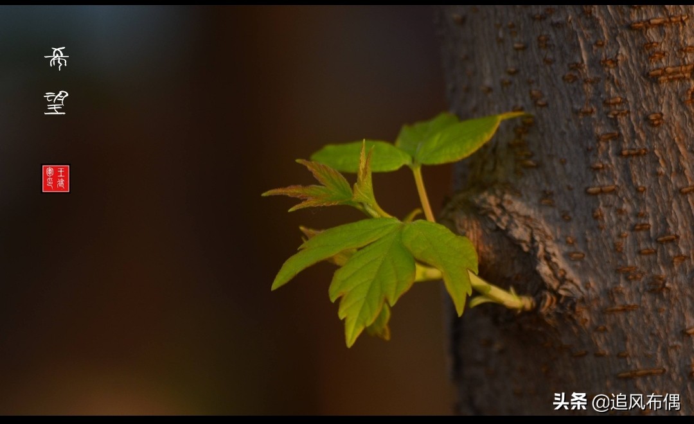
Question: gripper aperture needed for the green sprout, in cm?
Answer: 8.5 cm

Question: Length of the maple-shaped leaf located at (335, 244), in cm?
Answer: 4.7 cm

